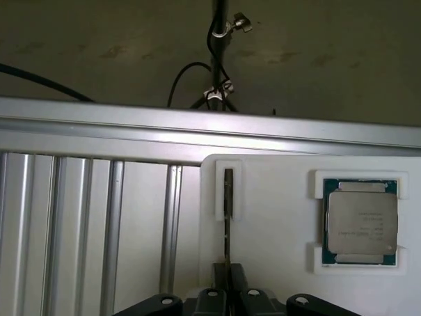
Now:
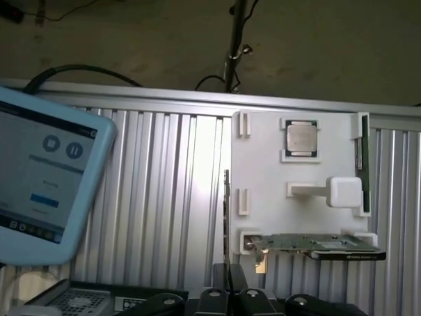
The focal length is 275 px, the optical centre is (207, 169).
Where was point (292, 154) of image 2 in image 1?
[338, 259]
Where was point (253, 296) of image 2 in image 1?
on the gripper
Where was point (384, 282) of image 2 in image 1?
out of view
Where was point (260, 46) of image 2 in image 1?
[260, 25]
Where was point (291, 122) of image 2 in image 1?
[338, 183]
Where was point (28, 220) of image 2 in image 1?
out of view
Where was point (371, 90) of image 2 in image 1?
[396, 79]
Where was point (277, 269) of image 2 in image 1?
out of view
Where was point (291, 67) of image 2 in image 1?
[298, 50]
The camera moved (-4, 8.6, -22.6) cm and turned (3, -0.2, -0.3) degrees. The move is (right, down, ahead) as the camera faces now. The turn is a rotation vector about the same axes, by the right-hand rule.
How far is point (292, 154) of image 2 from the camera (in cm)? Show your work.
In image 1: (338, 259)
Lens distortion: small
Without the rotation = (338, 259) rotated by (-3, 0.2, 0.3) degrees = (341, 276)
Parallax in y = 276 - 154 = 122 px
Pixels from centre = 276 - 169 = 107 px
Depth = (focal length · move down - pixels from centre · move ahead) / parallax = (275 · 8.6 - 107 · (-22.6)) / 122 = (2365 - (-2418.2)) / 122 = 4783.2 / 122 = 39.2 cm
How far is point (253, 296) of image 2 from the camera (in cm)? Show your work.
In image 1: it moves with the camera, so can't triangulate
Depth by eye ≈ 10.9 cm
